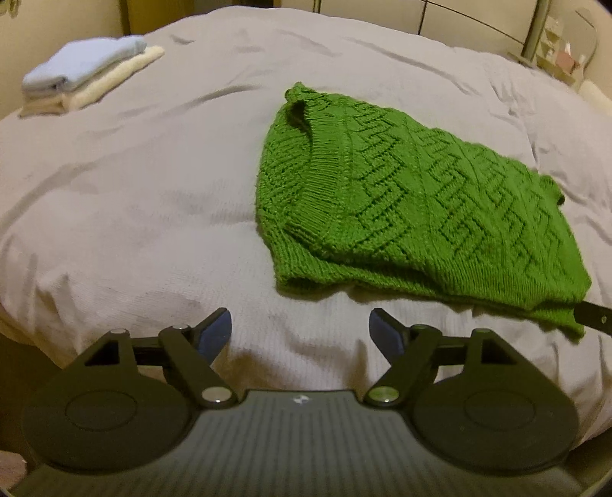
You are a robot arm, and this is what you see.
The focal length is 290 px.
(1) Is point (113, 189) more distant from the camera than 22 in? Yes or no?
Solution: no
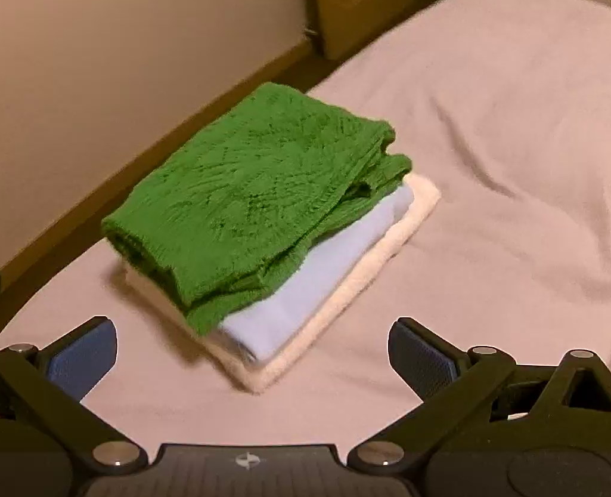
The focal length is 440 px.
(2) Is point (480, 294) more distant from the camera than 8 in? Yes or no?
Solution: yes
